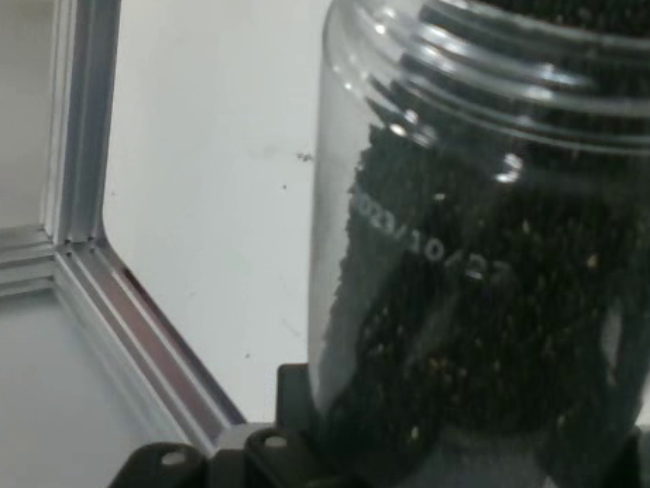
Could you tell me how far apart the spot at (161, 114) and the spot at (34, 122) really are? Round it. 88 cm
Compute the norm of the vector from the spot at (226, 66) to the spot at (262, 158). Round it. 7 cm
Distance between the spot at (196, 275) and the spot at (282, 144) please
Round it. 17 cm
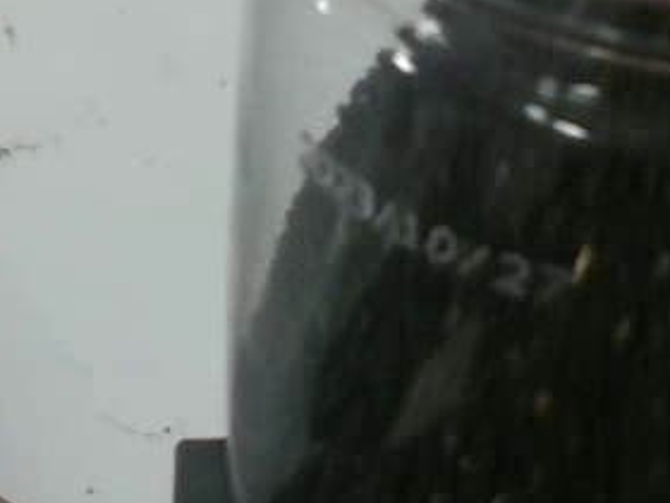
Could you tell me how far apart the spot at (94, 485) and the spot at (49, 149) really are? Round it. 18 cm
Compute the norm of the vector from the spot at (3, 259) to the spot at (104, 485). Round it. 11 cm
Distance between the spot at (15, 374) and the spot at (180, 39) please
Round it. 24 cm
